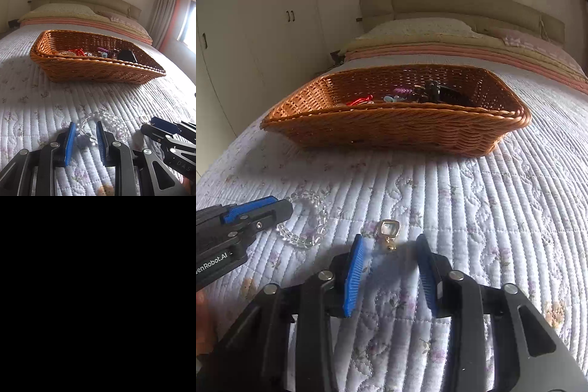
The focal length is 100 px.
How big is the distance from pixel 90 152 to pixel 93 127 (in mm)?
34

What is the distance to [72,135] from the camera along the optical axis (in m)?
0.10

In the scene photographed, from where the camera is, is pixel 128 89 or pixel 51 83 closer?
pixel 51 83

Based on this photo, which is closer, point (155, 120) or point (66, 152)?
point (66, 152)

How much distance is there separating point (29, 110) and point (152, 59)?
303 mm

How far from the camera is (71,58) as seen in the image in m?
0.12

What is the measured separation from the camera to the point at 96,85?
0.19 meters

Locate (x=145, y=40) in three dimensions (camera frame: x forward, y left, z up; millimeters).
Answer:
(1222, -716, 829)

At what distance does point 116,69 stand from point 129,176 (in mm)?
143

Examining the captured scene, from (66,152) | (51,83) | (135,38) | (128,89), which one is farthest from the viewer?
(135,38)

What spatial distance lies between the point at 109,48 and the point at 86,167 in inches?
12.15

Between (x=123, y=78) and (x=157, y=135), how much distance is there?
0.13 metres

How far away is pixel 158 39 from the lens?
1.54 m

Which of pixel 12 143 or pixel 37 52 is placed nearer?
pixel 12 143

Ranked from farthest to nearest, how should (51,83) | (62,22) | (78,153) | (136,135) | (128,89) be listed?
(62,22) → (128,89) → (51,83) → (136,135) → (78,153)

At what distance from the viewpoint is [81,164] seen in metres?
0.09

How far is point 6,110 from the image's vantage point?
0.10 meters

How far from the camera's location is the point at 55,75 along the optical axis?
0.481ft

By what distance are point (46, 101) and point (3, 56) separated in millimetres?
245

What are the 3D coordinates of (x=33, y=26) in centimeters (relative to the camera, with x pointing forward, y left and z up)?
(53.3, 47.5, 56.0)

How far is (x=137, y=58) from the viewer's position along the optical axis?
11.28 inches

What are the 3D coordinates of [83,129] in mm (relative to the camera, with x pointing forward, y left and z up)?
(125, 18, -40)

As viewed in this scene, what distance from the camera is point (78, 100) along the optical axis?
156mm
